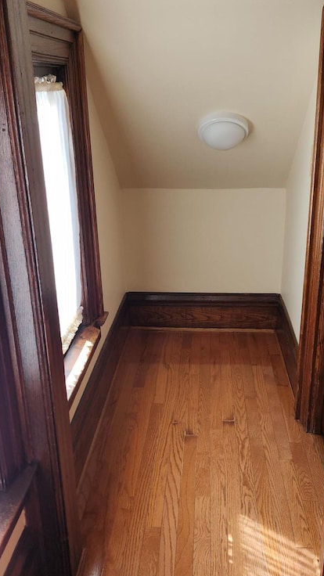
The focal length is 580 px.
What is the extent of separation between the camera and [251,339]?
3366 millimetres

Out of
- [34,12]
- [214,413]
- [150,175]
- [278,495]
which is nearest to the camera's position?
[34,12]

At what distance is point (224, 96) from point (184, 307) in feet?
4.23

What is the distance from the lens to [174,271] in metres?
3.48

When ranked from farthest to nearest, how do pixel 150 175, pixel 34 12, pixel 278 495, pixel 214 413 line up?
1. pixel 150 175
2. pixel 214 413
3. pixel 278 495
4. pixel 34 12

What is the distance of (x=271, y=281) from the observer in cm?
345

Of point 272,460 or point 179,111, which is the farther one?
point 179,111

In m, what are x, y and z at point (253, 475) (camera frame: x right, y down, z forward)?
(0.35, 0.71, 2.16)

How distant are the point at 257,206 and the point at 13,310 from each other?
7.07 feet

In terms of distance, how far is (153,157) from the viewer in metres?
3.04

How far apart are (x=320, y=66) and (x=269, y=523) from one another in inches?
63.9

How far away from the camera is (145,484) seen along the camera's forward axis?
213 centimetres

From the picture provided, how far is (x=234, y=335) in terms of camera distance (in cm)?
342

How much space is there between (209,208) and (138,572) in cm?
211

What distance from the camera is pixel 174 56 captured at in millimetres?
2389

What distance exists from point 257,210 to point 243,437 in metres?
1.43

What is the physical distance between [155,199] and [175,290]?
0.55 meters

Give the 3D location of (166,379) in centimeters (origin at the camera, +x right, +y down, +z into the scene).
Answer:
(2, 46, 290)

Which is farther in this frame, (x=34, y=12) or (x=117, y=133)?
(x=117, y=133)

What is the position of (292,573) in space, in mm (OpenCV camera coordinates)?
(398, 871, 1714)

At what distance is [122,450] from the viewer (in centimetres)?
233

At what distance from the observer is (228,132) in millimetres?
2730

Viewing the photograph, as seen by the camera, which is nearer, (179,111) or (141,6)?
(141,6)
